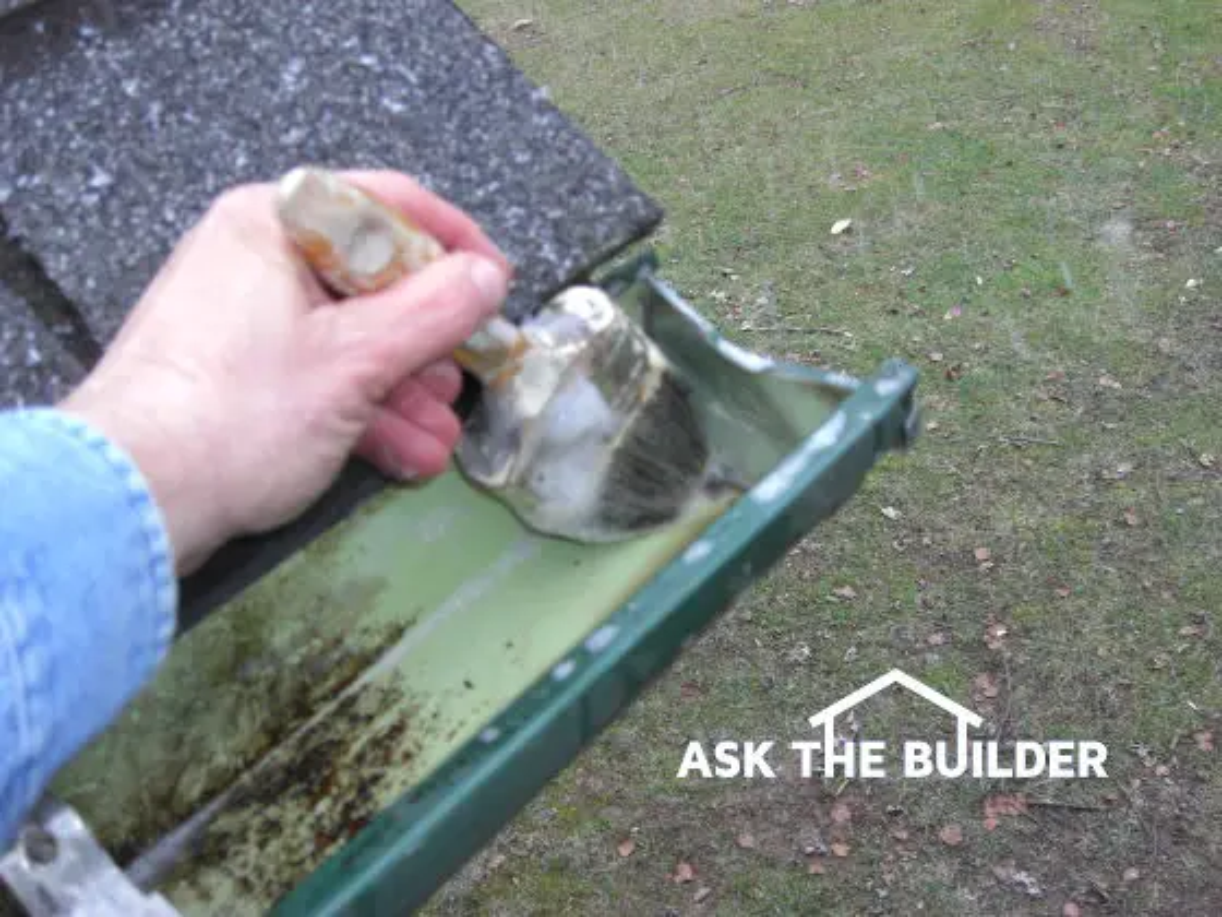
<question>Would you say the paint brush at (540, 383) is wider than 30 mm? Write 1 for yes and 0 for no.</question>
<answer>1</answer>
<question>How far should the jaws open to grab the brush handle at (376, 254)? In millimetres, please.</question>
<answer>29 mm</answer>
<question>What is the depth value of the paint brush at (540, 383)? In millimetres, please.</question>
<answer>613 mm</answer>
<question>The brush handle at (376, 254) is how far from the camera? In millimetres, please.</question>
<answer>543 mm</answer>
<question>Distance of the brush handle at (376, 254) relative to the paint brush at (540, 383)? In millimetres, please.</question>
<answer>90 mm</answer>
